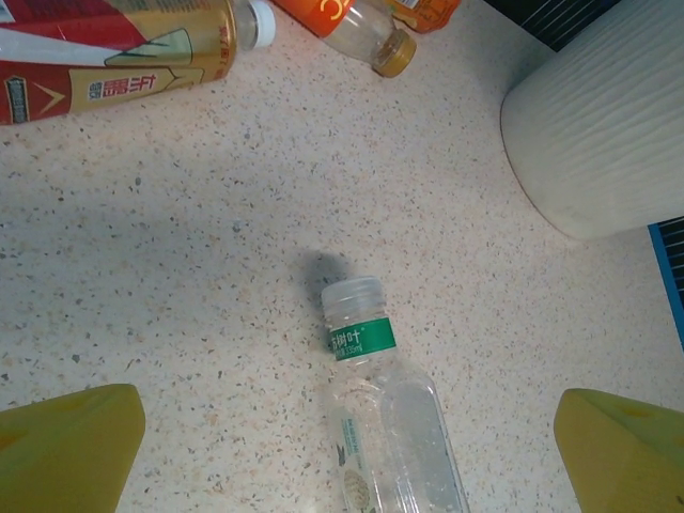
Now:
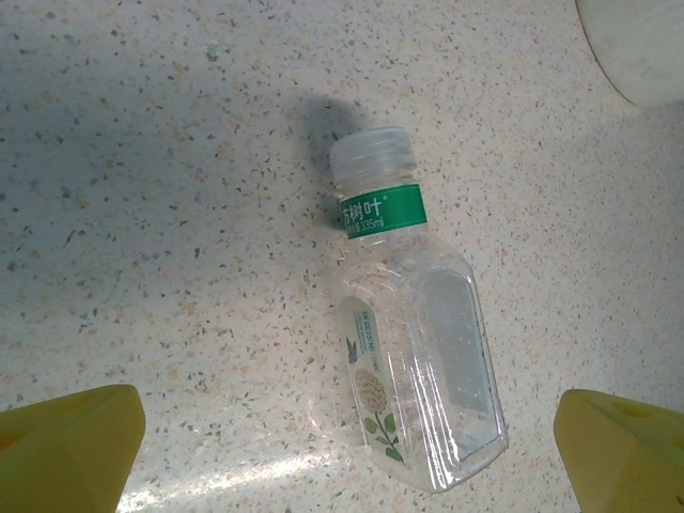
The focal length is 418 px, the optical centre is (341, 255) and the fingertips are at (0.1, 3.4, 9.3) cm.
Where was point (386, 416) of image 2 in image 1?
[370, 510]
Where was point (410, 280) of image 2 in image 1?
[387, 393]
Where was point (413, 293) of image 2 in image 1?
[388, 403]
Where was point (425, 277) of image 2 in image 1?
[398, 390]
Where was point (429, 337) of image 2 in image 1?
[401, 439]
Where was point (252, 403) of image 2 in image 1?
[258, 503]
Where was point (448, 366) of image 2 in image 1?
[417, 463]
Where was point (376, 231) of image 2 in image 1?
[358, 354]
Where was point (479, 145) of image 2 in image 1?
[441, 280]
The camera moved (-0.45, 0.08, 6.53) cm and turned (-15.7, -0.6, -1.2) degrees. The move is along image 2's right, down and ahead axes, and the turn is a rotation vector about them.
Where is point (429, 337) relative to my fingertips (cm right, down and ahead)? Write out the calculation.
Same point in image 1: (401, 439)
Lens distortion: small
With the camera's turn undone = (401, 439) rotated by (15.7, 0.6, 1.2) degrees = (398, 315)
Disparity in x = 398 - 429 = -31 px
Pixels from centre = 398 - 341 = 57 px
Depth = (focal length * move right - pixels from centre * move ahead) / disparity = (418 * (-0.45) - 57 * 6.53) / (-31) = (-188.1 - 372.21) / (-31) = -560.31 / (-31) = 18.1 cm
Right of the camera = (x - centre x) * depth / focal length = (429 - 341) * 18.1 / 418 = 3.8 cm
Down from the camera = (y - centre y) * depth / focal length = (337 - 255) * 18.1 / 418 = 3.6 cm
From the fingertips = (right, down, depth) - fingertips = (3.8, 3.6, 18.1) - (0.1, 3.4, 9.3) = (3.7, 0.2, 8.8) cm
Would closing now pinch that exact spot? no
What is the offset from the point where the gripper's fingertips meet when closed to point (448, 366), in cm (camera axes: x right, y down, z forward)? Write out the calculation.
Same point in image 1: (417, 463)
Lens distortion: small
With the camera's turn undone = (417, 463) rotated by (15.7, 0.6, 1.2) degrees = (412, 336)
Disparity in x = 412 - 448 = -36 px
Pixels from centre = 412 - 341 = 71 px
Depth = (focal length * move right - pixels from centre * move ahead) / disparity = (418 * (-0.45) - 71 * 6.53) / (-36) = (-188.1 - 463.63) / (-36) = -651.73 / (-36) = 18.1 cm
Right of the camera = (x - centre x) * depth / focal length = (448 - 341) * 18.1 / 418 = 4.6 cm
Down from the camera = (y - centre y) * depth / focal length = (366 - 255) * 18.1 / 418 = 4.8 cm
From the fingertips = (right, down, depth) - fingertips = (4.6, 4.8, 18.1) - (0.1, 3.4, 9.3) = (4.5, 1.4, 8.8) cm
Would closing now pinch that exact spot? no
